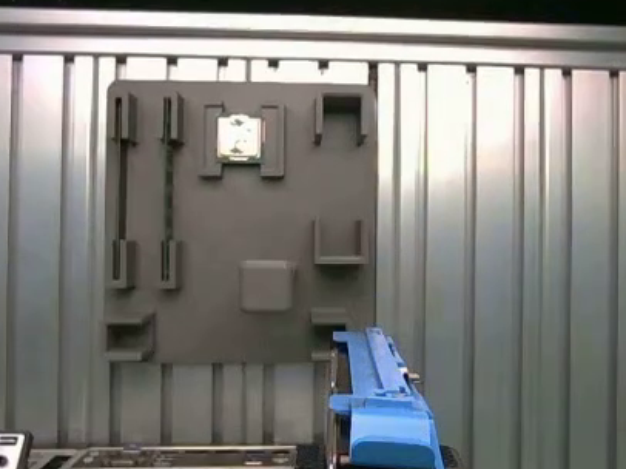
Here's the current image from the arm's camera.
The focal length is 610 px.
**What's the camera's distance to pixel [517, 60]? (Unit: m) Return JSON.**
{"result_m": 0.481}

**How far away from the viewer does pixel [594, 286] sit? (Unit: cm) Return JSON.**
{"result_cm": 48.0}

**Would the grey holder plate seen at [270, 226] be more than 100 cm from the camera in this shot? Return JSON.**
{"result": false}

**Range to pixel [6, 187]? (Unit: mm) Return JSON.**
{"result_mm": 481}

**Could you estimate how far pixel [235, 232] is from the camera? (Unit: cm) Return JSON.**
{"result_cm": 47.2}

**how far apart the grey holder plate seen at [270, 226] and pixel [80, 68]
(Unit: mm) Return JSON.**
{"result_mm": 192}

